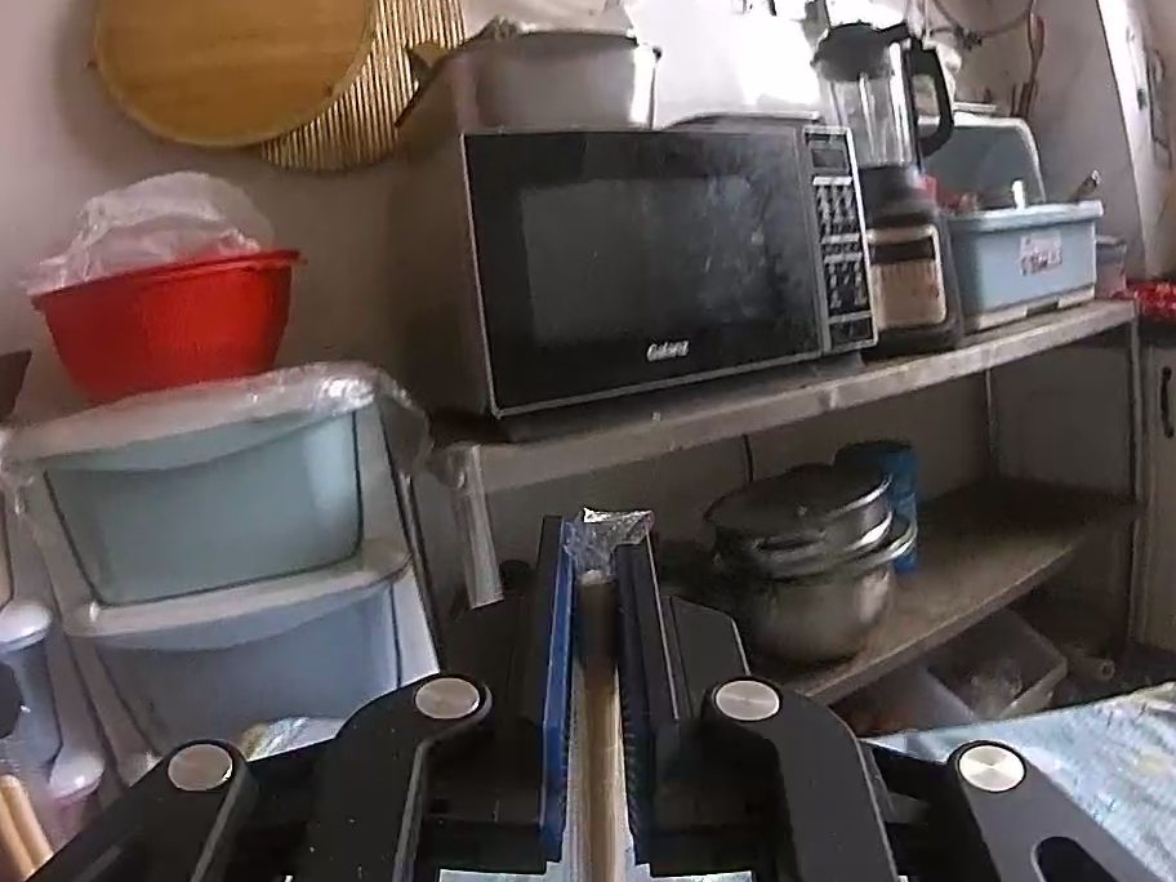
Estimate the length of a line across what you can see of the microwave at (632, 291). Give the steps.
Physical size ≈ 25.6 cm
Endpoints: (619, 129), (641, 391)
Size in pixels = √((641 − 619)² + (391 − 129)²) = 263 px
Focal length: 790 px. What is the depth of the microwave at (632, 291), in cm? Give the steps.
Distance from the camera = focal length × physical size / size in pixels = 790 × 25.6 / 263 = 76.9 cm
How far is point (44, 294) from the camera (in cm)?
61.3
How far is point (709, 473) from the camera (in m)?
1.196
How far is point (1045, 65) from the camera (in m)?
1.451
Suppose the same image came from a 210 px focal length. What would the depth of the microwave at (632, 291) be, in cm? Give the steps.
Distance from the camera = focal length × physical size / size in pixels = 210 × 25.6 / 263 = 20.4 cm
